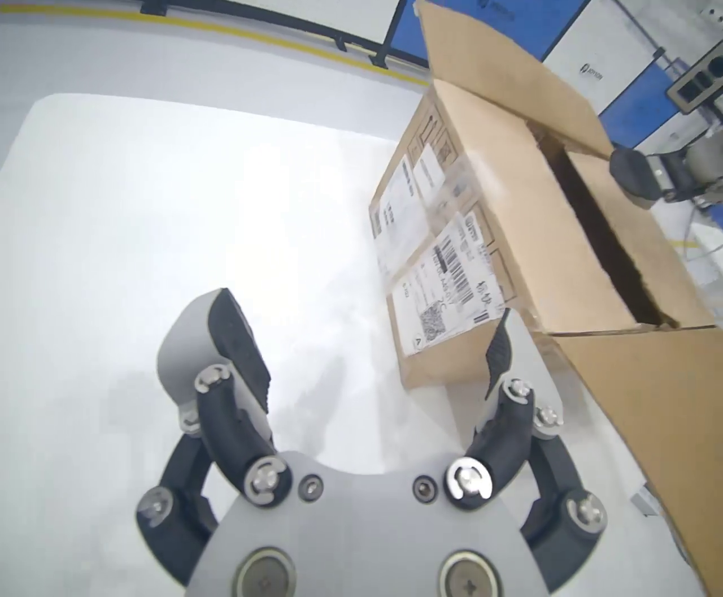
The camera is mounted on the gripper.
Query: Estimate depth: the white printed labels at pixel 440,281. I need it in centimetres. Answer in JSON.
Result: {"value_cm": 22.1}
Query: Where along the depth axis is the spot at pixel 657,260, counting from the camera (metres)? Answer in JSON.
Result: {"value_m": 0.255}
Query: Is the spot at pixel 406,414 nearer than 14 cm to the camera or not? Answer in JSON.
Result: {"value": false}
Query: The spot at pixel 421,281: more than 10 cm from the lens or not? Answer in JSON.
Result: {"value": true}
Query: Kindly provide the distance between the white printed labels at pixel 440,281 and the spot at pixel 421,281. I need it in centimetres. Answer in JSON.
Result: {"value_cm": 2.7}
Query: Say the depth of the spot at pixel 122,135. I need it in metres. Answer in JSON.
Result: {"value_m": 0.275}
